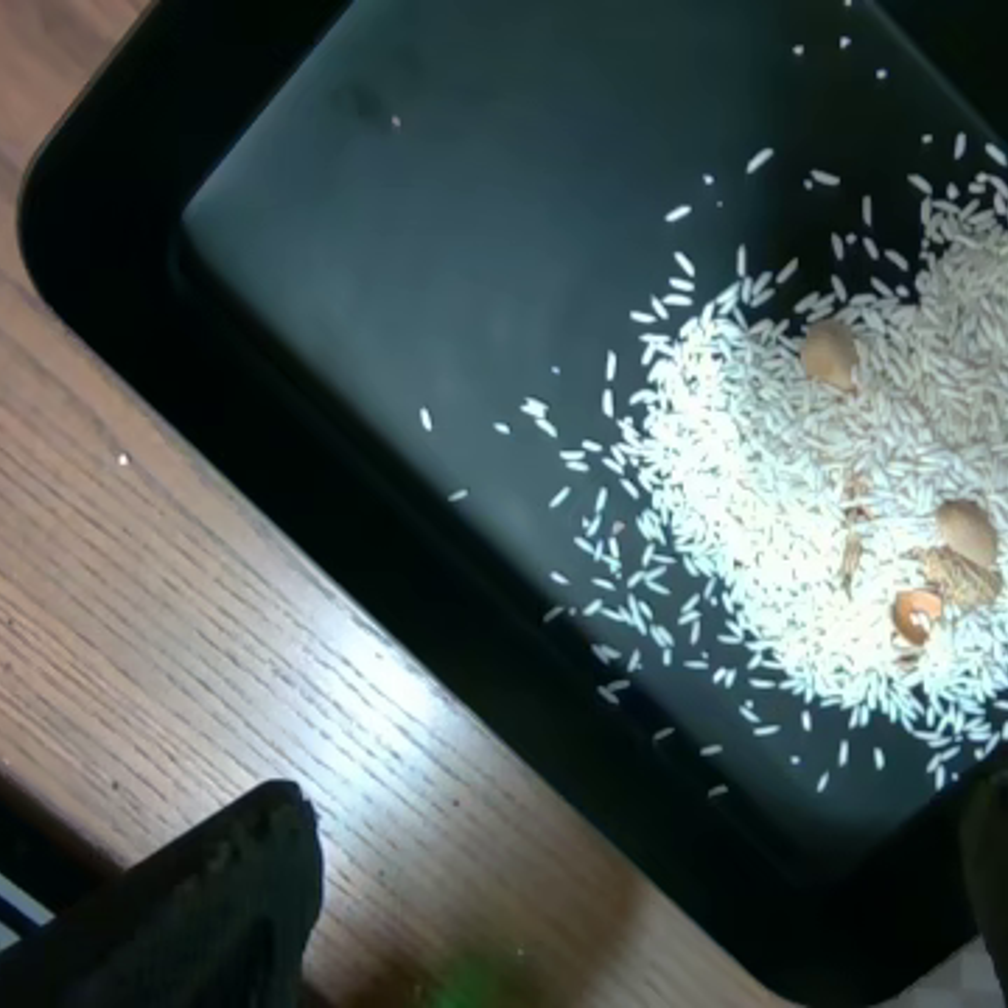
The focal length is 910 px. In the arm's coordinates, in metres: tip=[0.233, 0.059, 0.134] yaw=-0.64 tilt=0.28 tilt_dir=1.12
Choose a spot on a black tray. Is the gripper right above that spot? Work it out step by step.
Black tray: pixel (413, 253)
Going straight down, the gripper lands at: (660, 536)
Gap right in the picture ≈ -0.063 m
Gap up in the picture ≈ 0.071 m
Picture right, in the arm's axes = (cos(yaw), sin(yaw)) = (cos(-0.64), sin(-0.64)) = (0.802, -0.597)
Picture up, in the arm's axes = (-sin(yaw), cos(yaw)) = (0.597, 0.802)
Move = gap right × picture right + gap up × picture up = -0.063 × (0.802, -0.597) + 0.071 × (0.597, 0.802) = (-0.008, 0.095) m
New position = tip + move = (0.233, 0.059) + (-0.008, 0.095) = (0.225, 0.154) m
Distance to move = √((-0.008)² + 0.095²) = 0.095 m
Lined up (within 0.02 m)? 0.095 ≥ 0.02, so no
